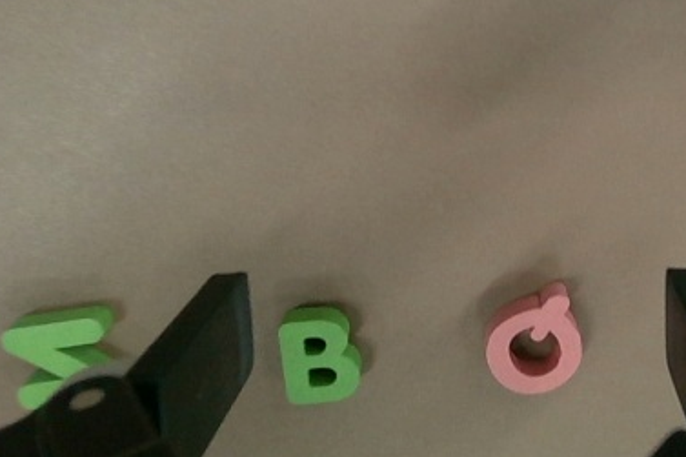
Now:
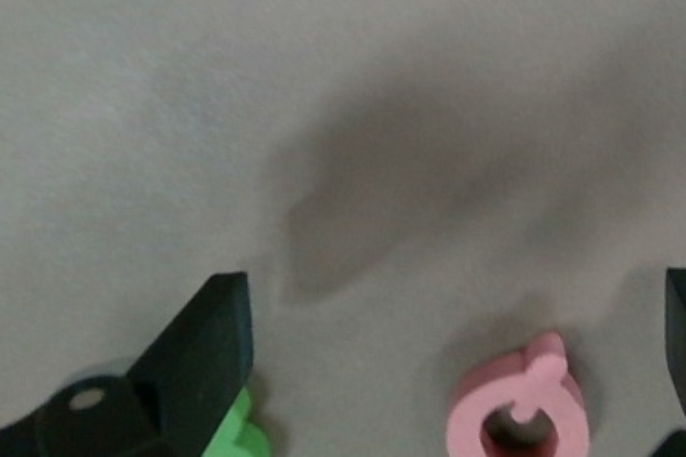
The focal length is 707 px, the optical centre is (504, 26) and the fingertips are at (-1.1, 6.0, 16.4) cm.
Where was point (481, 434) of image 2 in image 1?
[509, 349]
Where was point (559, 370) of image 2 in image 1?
[563, 306]
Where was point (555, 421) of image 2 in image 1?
[560, 340]
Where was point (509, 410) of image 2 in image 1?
[529, 333]
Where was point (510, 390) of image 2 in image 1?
[530, 319]
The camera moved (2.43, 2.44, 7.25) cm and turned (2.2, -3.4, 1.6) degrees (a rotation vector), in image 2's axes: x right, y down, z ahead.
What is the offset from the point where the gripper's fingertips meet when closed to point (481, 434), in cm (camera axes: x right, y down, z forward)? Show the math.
In image 1: (509, 349)
Lens distortion: small
Without the rotation = (509, 349) rotated by (-2.2, 3.4, -1.6) degrees = (561, 382)
Parallax in x = 561 − 481 = 80 px
Pixels from centre = 561 − 504 = 57 px
Depth = (focal length × move right − pixels from centre × move ahead) / parallax = (707 × 2.43 − 57 × 7.25) / 80 = (1718.01 − 413.25) / 80 = 1304.76 / 80 = 16.3 cm
Right of the camera = (x − centre x) × depth / focal length = (481 − 504) × 16.3 / 707 = -0.5 cm
Down from the camera = (y − centre y) × depth / focal length = (434 − 26) × 16.3 / 707 = 9.4 cm
Offset = (right, down, depth) − fingertips = (-0.5, 9.4, 16.3) − (-1.1, 6.0, 16.4) = (0.6, 3.4, -0.1) cm
Between the fingers? no
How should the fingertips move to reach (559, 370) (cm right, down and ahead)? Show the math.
In image 1: (563, 306)
Lens distortion: small
Without the rotation = (563, 306) rotated by (-2.2, 3.4, -1.6) degrees = (615, 338)
Parallax in x = 615 − 559 = 56 px
Pixels from centre = 615 − 504 = 111 px
Depth = (focal length × move right − pixels from centre × move ahead) / parallax = (707 × 2.43 − 111 × 7.25) / 56 = (1718.01 − 804.75) / 56 = 913.26 / 56 = 16.3 cm
Right of the camera = (x − centre x) × depth / focal length = (559 − 504) × 16.3 / 707 = 1.3 cm
Down from the camera = (y − centre y) × depth / focal length = (370 − 26) × 16.3 / 707 = 7.9 cm
Offset = (right, down, depth) − fingertips = (1.3, 7.9, 16.3) − (-1.1, 6.0, 16.4) = (2.4, 1.9, -0.1) cm
Between the fingers? no
